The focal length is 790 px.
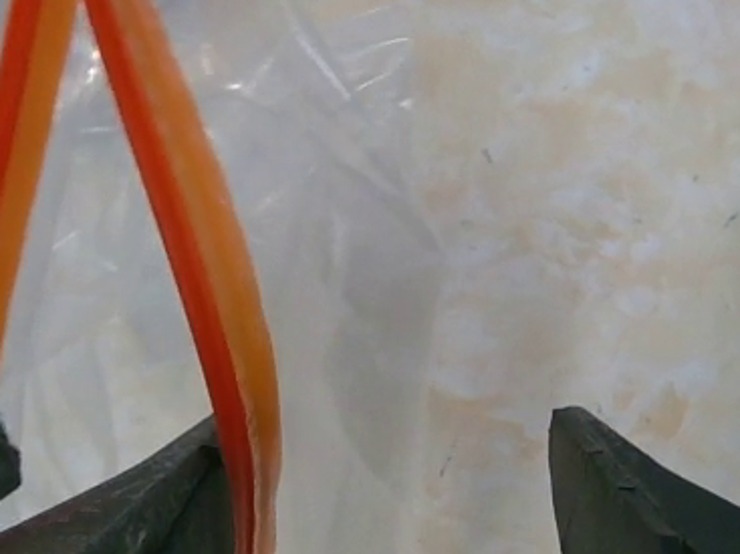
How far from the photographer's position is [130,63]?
11.0cm

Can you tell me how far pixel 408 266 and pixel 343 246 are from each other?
0.096 ft

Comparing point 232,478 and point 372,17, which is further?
point 372,17

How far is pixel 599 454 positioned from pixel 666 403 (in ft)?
0.592

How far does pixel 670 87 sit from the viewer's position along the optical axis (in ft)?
1.047

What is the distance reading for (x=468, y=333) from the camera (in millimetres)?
309

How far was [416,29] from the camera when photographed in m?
0.356

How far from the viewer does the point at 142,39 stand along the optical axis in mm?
111

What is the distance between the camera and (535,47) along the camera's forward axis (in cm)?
33.9

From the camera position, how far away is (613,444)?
121mm

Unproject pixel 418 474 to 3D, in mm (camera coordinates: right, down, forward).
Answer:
(19, 75, 297)

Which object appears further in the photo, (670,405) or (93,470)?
(93,470)

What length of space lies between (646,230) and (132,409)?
22.2cm

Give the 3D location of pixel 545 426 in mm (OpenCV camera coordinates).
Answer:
(66, 56, 291)

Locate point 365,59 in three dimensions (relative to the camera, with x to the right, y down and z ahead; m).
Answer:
(-0.001, -0.096, 0.358)

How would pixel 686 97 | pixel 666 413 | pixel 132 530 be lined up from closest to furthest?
1. pixel 132 530
2. pixel 666 413
3. pixel 686 97

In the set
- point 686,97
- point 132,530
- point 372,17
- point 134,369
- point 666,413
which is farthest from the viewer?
point 372,17

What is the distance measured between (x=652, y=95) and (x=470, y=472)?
16.9 cm

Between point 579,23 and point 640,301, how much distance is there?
125 mm

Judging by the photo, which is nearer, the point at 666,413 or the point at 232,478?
the point at 232,478

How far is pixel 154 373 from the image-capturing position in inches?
13.27

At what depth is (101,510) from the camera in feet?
0.317

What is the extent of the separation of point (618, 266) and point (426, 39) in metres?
0.134
